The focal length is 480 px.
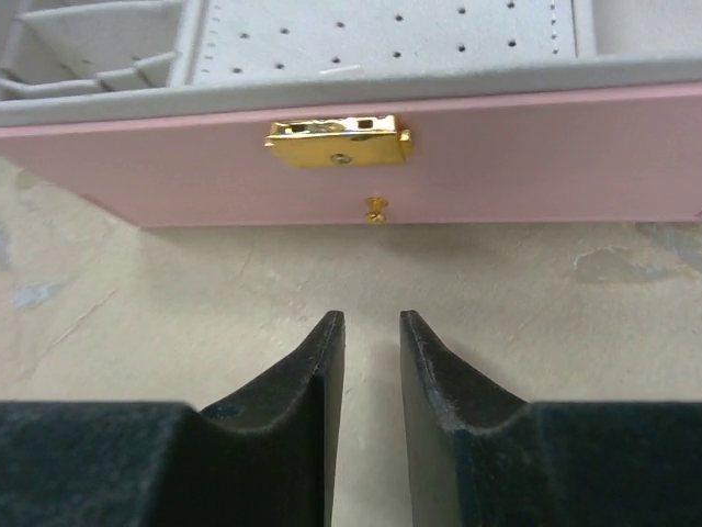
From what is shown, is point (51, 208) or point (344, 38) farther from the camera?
point (51, 208)

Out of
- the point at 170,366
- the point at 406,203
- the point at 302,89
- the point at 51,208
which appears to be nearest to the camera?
the point at 302,89

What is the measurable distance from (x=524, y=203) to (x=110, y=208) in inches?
6.19

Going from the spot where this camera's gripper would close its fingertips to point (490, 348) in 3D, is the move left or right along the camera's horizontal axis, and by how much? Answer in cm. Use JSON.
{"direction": "right", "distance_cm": 4.3}

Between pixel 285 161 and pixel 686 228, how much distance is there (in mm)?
141

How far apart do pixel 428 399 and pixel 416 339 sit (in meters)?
0.034

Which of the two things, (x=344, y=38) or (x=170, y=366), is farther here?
(x=170, y=366)

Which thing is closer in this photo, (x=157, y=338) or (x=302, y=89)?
(x=302, y=89)

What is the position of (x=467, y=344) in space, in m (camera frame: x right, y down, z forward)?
(0.042, 0.029, 0.169)

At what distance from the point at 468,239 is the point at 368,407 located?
0.073 m

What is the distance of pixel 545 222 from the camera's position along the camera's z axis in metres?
0.174

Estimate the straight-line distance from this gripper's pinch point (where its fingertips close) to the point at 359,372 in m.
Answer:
0.034

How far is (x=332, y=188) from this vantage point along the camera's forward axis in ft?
0.518

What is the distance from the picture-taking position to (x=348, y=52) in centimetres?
12.7

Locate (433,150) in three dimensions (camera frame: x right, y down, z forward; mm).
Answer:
(23, -31, 129)

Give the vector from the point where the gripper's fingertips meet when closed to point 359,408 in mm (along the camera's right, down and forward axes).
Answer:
(-3, 35, 22)

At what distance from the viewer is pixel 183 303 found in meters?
0.202

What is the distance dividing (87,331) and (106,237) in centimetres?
4.3

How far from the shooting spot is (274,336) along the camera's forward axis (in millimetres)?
188

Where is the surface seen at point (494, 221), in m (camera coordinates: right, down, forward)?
(0.053, -0.015, 0.173)

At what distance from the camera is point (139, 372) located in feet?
0.646

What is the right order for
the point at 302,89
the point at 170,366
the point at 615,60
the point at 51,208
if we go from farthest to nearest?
the point at 51,208 > the point at 170,366 > the point at 302,89 > the point at 615,60

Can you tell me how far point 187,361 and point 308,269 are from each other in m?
0.061

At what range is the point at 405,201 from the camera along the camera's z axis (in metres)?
0.164

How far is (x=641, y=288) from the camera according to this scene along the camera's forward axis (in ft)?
0.524

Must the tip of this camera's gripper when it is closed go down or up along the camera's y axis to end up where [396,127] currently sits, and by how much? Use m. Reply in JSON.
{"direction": "up", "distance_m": 0.050}

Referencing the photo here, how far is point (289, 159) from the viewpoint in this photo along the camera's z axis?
129 millimetres
